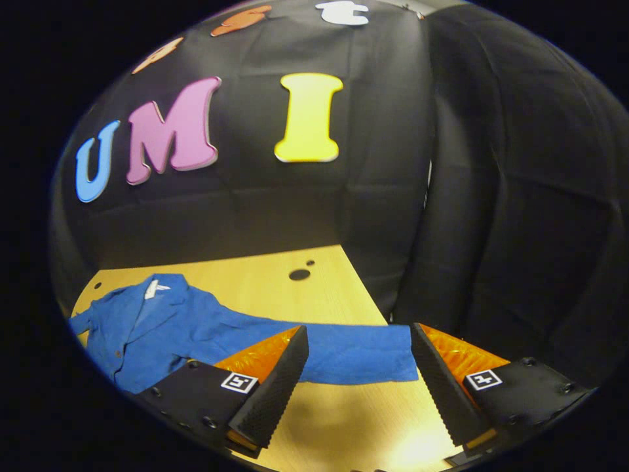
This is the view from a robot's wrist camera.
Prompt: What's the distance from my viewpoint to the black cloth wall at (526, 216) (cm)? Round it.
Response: 30 cm

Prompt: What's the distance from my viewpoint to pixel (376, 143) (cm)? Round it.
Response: 53 cm

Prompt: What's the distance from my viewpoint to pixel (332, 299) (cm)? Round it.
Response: 41 cm

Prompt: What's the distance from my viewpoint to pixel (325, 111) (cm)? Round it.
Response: 47 cm

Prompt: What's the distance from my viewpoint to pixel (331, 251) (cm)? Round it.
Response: 64 cm

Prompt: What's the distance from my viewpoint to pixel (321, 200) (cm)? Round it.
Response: 59 cm

